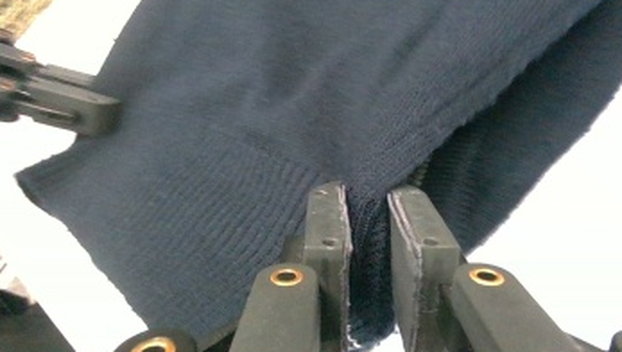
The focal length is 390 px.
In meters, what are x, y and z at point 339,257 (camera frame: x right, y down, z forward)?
(0.006, 0.016, 0.074)

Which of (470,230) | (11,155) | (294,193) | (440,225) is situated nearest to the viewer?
(440,225)

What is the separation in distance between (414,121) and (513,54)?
4.7 cm

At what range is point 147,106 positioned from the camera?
0.192 metres

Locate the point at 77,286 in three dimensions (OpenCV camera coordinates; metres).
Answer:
(-0.113, 0.054, 0.192)

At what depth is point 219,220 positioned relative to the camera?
14.8cm

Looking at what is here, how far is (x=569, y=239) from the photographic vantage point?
0.117m

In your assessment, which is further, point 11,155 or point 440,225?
point 11,155

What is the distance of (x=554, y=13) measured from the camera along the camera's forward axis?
0.438 feet

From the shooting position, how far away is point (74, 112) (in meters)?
0.214

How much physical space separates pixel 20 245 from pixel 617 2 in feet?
1.001

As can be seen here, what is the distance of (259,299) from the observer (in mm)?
63

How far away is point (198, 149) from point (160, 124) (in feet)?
0.091

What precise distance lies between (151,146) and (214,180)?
41 mm

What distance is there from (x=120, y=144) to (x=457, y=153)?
0.155 meters

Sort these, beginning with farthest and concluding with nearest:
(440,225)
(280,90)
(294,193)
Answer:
(280,90) > (294,193) > (440,225)

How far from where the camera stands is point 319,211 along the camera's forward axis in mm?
93

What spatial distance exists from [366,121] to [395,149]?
0.028 m

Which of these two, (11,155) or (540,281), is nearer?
(540,281)

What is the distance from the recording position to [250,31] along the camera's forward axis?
190mm

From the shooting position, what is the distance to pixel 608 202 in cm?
11.7

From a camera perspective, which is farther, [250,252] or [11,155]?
[11,155]

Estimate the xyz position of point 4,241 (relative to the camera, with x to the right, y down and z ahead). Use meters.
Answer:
(-0.179, 0.038, 0.235)
